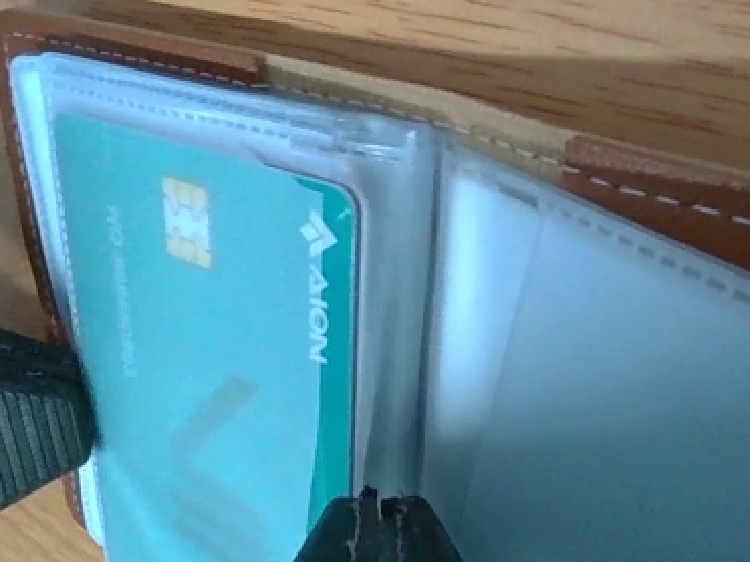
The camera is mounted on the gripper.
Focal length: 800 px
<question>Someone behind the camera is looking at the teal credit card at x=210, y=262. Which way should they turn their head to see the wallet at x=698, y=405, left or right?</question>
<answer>right</answer>
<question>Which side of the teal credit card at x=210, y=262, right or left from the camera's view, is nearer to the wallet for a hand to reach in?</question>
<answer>right</answer>
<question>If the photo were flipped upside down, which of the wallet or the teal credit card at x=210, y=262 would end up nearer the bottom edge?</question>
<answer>the teal credit card</answer>
